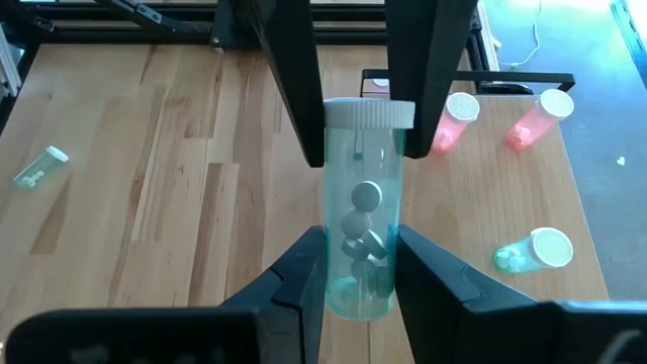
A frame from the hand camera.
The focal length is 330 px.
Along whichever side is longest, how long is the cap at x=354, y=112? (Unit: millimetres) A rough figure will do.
close to 24 millimetres
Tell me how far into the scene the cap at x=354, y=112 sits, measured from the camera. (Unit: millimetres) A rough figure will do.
Roughly 87 millimetres from the viewpoint.
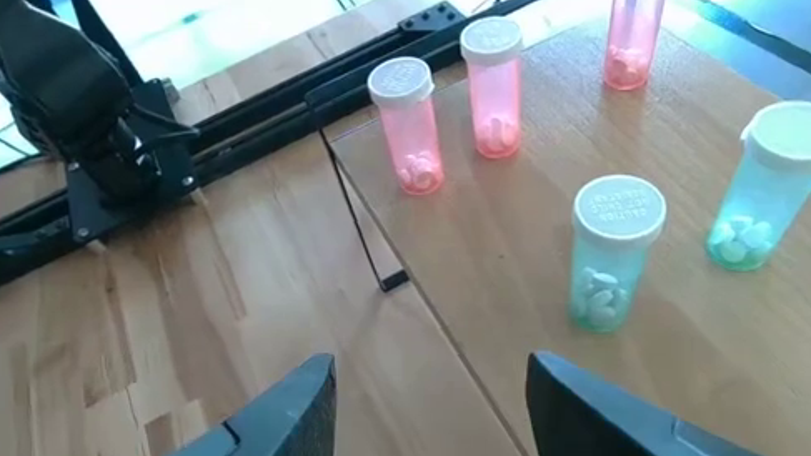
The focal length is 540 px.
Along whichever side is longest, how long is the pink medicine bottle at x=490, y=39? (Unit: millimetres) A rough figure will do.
close to 65 millimetres
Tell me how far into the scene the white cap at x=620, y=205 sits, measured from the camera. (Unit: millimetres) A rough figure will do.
Roughly 166 millimetres from the viewpoint.
